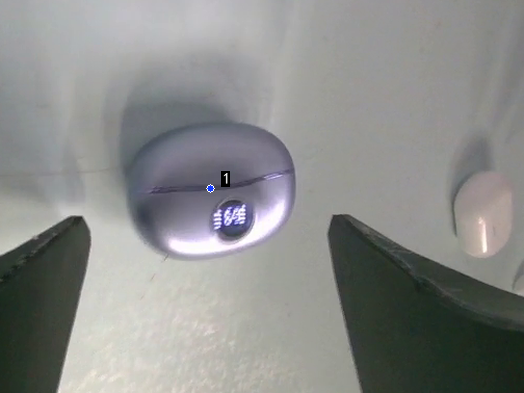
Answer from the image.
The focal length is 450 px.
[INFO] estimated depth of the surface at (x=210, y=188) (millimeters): 158
